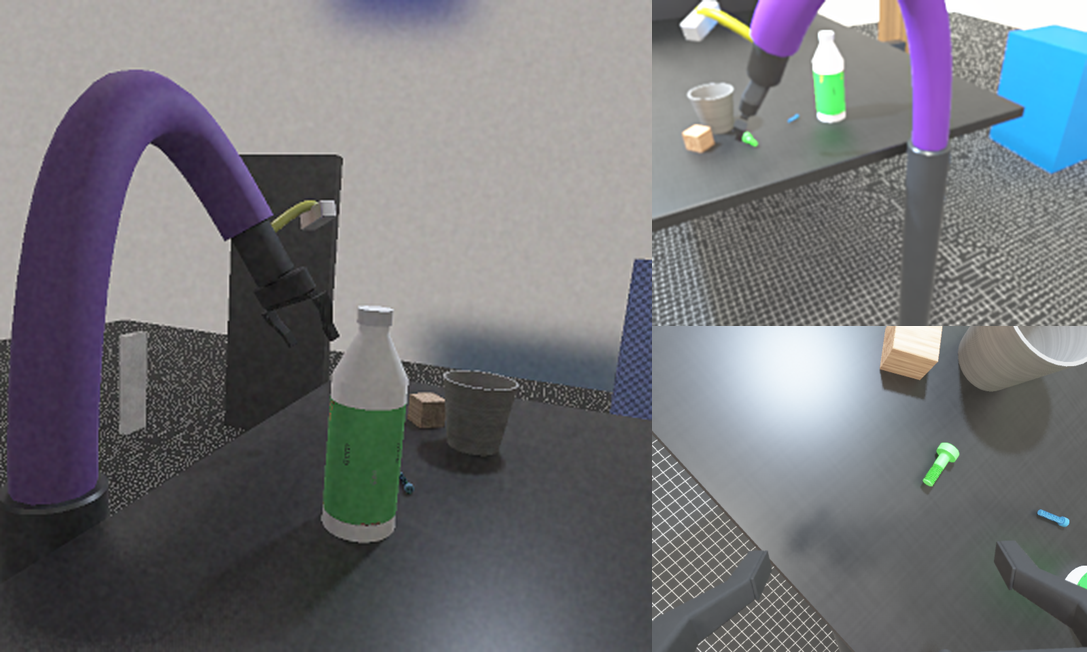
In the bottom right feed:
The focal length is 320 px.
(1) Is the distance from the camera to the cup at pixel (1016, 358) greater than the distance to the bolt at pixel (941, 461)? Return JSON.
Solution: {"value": false}
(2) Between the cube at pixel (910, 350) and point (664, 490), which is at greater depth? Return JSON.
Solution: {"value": "point (664, 490)"}
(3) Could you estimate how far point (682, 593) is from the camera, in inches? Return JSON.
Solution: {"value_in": 41.5}
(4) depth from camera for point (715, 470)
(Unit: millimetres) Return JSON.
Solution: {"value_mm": 247}
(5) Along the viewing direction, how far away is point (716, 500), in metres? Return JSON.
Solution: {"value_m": 0.246}
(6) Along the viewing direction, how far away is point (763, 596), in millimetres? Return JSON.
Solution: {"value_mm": 1110}
